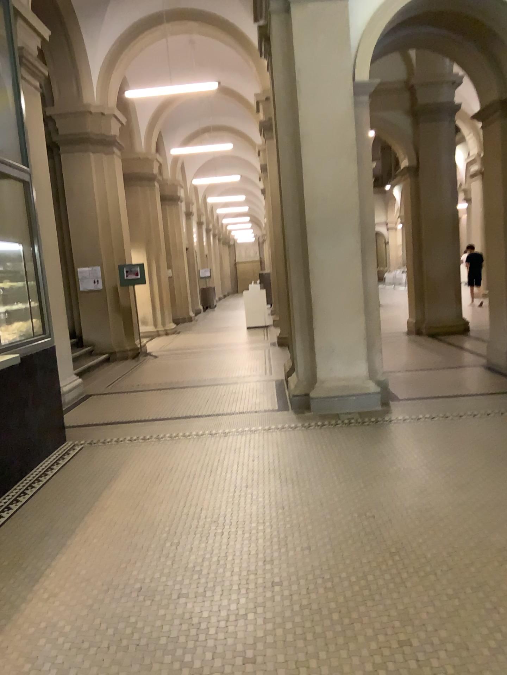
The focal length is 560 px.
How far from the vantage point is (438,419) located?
4977mm

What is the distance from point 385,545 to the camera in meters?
2.83

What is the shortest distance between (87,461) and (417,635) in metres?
3.12

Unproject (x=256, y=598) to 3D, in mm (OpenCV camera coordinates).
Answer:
(7, 1164, 2480)

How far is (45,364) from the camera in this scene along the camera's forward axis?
4852 millimetres

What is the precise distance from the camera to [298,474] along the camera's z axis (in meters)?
3.94

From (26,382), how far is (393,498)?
304 cm

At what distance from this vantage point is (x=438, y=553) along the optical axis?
2713 millimetres

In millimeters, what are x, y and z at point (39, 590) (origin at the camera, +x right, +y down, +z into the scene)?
(-1030, 1225, 2689)

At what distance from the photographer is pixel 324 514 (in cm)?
327

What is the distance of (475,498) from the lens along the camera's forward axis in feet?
10.8

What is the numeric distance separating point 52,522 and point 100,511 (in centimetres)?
29

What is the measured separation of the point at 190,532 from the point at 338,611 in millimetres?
1103

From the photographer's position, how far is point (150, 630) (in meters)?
2.32

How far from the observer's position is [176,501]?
3.64 m

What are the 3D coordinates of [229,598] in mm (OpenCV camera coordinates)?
(-110, 1173, 2498)
